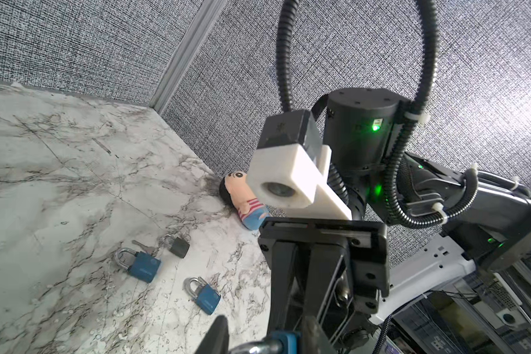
**Question:** If the gripper moved right, as seen from its wrist camera, would that carry it toward the black padlock seen at (178, 244)?
**Answer:** no

**Question:** With pixel x increasing to the right, is the image centre's x minus the black padlock seen at (178, 244)'s x-coordinate negative or positive?
**Answer:** positive

**Question:** Which sideways error, right or left from the camera's view, does the gripper have when the blue padlock seen at (206, 297) is the reference?
**Answer:** right

